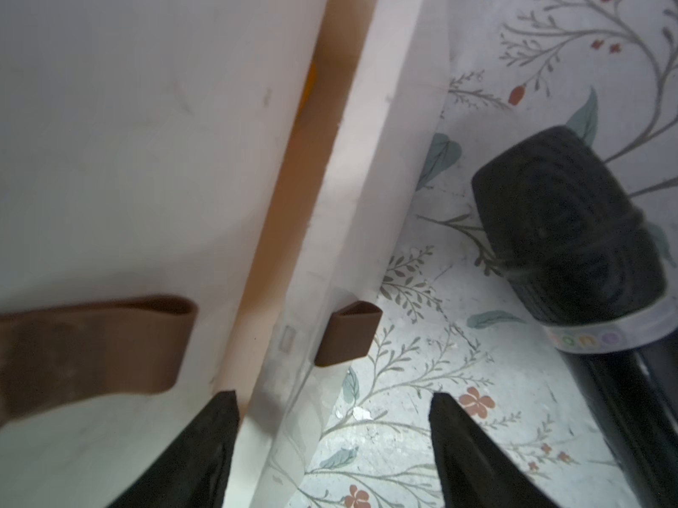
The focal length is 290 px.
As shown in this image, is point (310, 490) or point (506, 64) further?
point (310, 490)

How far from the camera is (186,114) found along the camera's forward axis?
58mm

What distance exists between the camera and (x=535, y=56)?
0.432 ft

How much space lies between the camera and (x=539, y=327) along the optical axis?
0.132m

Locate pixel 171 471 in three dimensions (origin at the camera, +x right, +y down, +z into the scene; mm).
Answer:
(-37, 45, 63)

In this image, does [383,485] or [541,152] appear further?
[383,485]

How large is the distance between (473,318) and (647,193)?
8.3 centimetres

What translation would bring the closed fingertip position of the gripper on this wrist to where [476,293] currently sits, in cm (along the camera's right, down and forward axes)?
(6.9, -3.1, 4.5)

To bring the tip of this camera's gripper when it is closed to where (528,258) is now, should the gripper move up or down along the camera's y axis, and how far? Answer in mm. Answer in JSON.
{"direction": "up", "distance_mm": 48}

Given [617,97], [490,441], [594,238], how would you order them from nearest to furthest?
[490,441]
[594,238]
[617,97]

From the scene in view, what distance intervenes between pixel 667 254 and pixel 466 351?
8.6 centimetres

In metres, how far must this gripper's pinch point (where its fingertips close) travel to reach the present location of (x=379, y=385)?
0.070

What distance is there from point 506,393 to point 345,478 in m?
0.101

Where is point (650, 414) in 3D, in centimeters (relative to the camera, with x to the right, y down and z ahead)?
(10.4, 5.0, 9.8)

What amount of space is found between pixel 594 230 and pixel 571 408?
0.261ft

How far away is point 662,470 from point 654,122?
0.120m

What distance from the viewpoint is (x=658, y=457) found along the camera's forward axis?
3.90 inches

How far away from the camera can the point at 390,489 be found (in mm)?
157

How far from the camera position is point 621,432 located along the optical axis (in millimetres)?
104

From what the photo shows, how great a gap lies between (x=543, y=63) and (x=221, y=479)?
198 mm

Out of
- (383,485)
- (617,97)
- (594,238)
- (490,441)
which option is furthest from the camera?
(383,485)

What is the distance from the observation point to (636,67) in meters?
0.119

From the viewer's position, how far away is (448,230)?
0.146m

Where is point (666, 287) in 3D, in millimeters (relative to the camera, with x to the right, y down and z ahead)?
(107, 10, 95)

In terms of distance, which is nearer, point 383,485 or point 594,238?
point 594,238

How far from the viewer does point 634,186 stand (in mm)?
120

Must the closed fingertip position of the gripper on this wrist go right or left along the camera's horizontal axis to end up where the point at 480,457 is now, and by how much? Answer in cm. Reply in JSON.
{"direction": "right", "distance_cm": 3.5}
